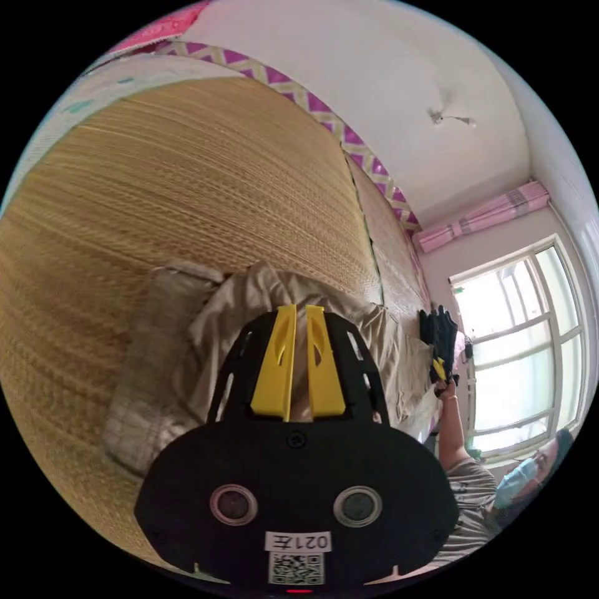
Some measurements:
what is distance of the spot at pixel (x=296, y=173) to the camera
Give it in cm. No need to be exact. 57 cm
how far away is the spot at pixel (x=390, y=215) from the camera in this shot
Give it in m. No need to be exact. 1.94 m
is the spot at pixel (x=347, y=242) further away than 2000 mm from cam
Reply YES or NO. NO
